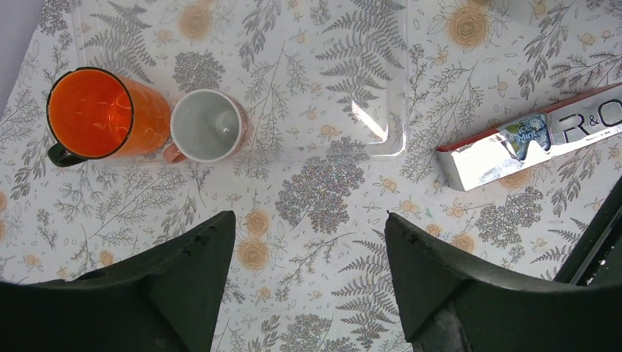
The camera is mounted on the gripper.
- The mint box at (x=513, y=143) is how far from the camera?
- Roughly 32.3 centimeters
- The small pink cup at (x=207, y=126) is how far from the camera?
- Roughly 37.0 centimeters
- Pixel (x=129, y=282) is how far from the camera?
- Roughly 6.7 centimeters
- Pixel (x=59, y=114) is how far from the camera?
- Roughly 31.1 centimeters
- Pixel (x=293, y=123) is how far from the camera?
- Roughly 37.8 centimeters
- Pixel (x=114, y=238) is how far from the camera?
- Roughly 40.9 centimeters
